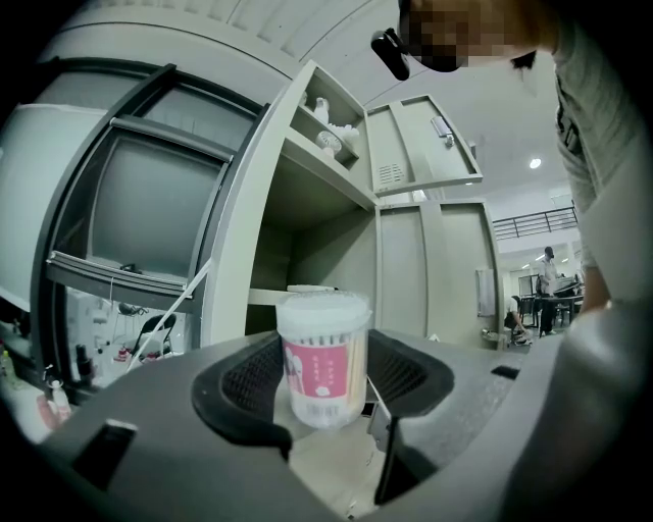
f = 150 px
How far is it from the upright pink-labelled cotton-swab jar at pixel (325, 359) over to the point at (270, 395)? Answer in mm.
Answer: 42 mm
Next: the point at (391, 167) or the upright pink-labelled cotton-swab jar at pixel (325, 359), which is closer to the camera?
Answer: The upright pink-labelled cotton-swab jar at pixel (325, 359)
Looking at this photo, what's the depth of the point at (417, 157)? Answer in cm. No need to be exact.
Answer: 31 cm
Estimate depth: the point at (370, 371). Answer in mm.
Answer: 79 mm
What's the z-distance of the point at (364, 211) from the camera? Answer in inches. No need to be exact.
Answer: 15 in
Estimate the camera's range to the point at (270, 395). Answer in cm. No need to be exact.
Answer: 7 cm
